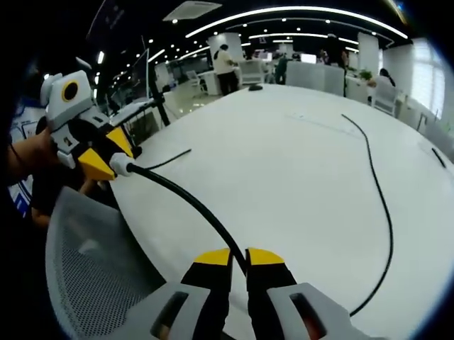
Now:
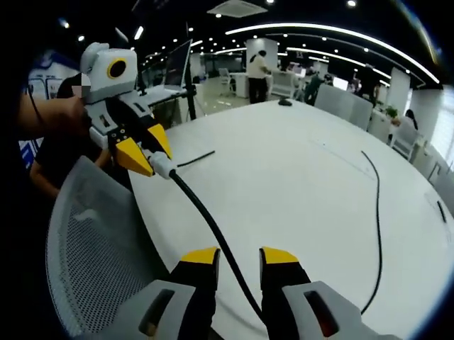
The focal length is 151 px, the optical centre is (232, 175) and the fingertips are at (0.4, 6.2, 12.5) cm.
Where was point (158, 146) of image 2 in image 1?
[117, 148]
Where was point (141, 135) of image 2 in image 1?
[102, 144]
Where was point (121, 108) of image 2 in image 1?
[82, 125]
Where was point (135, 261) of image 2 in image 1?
[132, 278]
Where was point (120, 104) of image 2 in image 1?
[81, 122]
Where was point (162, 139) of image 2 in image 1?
[121, 141]
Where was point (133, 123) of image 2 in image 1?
[94, 135]
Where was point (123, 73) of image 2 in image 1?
[76, 93]
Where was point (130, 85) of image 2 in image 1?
[87, 102]
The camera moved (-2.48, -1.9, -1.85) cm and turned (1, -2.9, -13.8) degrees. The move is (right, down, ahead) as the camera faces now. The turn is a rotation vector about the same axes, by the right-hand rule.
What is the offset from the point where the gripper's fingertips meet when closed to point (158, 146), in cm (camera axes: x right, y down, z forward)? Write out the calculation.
Match in image 1: (117, 148)
Lens distortion: too large to triangulate
Depth by eye ≈ 14.6 cm
Right of the camera ≈ -8.0 cm
Down from the camera ≈ -3.2 cm
Offset = (right, down, depth) − fingertips = (-8.0, -3.2, 14.6) − (0.4, 6.2, 12.5) = (-8.4, -9.4, 2.1) cm
Between the fingers? no
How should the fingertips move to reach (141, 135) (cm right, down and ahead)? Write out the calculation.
Match in image 1: (102, 144)
Lens distortion: too large to triangulate
Depth by eye ≈ 15.1 cm
Right of the camera ≈ -10.9 cm
Down from the camera ≈ -4.8 cm
Offset = (right, down, depth) − fingertips = (-10.9, -4.8, 15.1) − (0.4, 6.2, 12.5) = (-11.3, -11.0, 2.6) cm
Between the fingers? no
